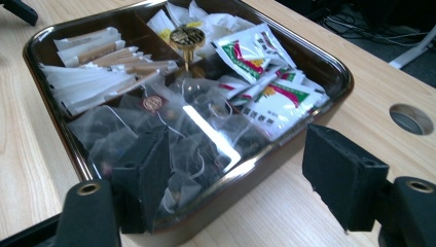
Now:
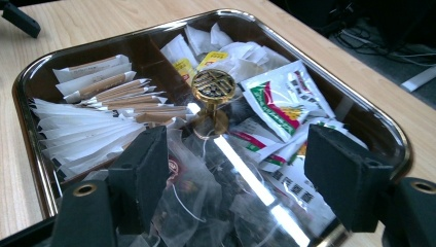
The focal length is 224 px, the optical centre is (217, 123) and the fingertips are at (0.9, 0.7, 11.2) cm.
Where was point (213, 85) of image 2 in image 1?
[187, 37]
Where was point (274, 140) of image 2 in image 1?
[242, 84]
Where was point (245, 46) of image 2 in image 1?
[218, 16]
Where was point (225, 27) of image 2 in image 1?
[202, 3]
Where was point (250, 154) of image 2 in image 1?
[222, 93]
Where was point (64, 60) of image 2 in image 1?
[62, 33]
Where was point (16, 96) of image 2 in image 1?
[27, 58]
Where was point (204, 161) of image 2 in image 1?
[183, 96]
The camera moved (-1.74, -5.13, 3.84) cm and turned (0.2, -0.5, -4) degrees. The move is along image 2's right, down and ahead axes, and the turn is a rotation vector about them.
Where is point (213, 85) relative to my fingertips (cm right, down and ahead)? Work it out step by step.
In image 1: (187, 37)
Lens distortion: small
Without the rotation = (187, 37) rotated by (-0.2, 0.5, 4) degrees = (195, 36)
Shift in y = 36 - 85 = -49 px
Pixels from centre = 36 - 123 = -87 px
Depth = (focal length * move down - pixels from centre * move ahead) / shift = (224 * (-5.13) - (-87) * 3.84) / (-49) = (-1149.12 - (-334.08)) / (-49) = -815.04 / (-49) = 16.6 cm
Right of the camera = (x - centre x) * depth / focal length = (213 - 217) * 16.6 / 224 = -0.3 cm
Down from the camera = (y - centre y) * depth / focal length = (85 - 123) * 16.6 / 224 = -2.8 cm
From the fingertips = (right, down, depth) - fingertips = (-0.3, -2.8, 16.6) - (0.9, 0.7, 11.2) = (-1.2, -3.5, 5.4) cm
Between the fingers? no
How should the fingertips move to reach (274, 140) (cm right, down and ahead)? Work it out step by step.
In image 1: (242, 84)
Lens distortion: small
Without the rotation = (242, 84) rotated by (-0.2, 0.5, 4) degrees = (247, 87)
Shift in y = 87 - 140 = -53 px
Pixels from centre = 87 - 123 = -36 px
Depth = (focal length * move down - pixels from centre * move ahead) / shift = (224 * (-5.13) - (-36) * 3.84) / (-53) = (-1149.12 - (-138.24)) / (-53) = -1010.88 / (-53) = 19.1 cm
Right of the camera = (x - centre x) * depth / focal length = (274 - 217) * 19.1 / 224 = 4.9 cm
Down from the camera = (y - centre y) * depth / focal length = (140 - 123) * 19.1 / 224 = 1.4 cm
From the fingertips = (right, down, depth) - fingertips = (4.9, 1.4, 19.1) - (0.9, 0.7, 11.2) = (4.0, 0.7, 7.9) cm
Between the fingers? no
